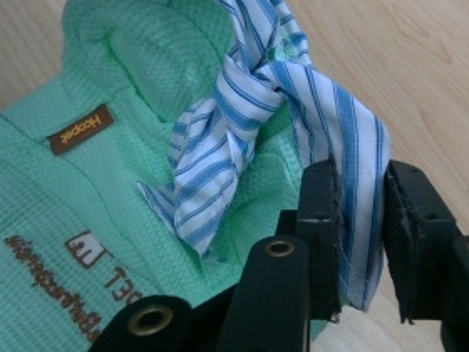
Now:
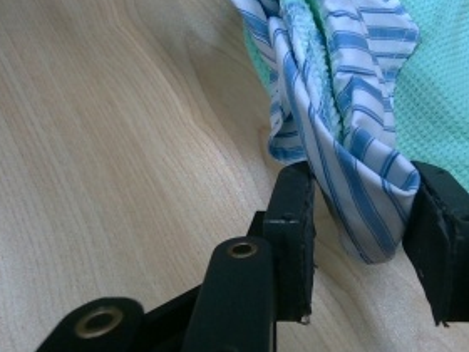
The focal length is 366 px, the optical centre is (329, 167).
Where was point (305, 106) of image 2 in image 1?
moved
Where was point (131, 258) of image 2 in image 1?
out of view
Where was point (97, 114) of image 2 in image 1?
out of view
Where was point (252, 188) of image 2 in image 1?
out of view
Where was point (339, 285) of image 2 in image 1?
out of view
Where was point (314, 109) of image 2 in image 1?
moved
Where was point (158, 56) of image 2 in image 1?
out of view
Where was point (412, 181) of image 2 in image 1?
on the gripper
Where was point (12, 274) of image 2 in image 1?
out of view
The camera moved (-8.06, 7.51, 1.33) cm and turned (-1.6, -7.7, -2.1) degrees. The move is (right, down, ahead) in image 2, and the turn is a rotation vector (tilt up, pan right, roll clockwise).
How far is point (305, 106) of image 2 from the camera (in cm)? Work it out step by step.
Match in image 1: it moved, so can't triangulate
Depth by eye: about 8.5 cm
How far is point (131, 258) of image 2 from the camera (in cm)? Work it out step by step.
Match in image 1: out of view, so can't triangulate
Depth by eye: about 12.5 cm
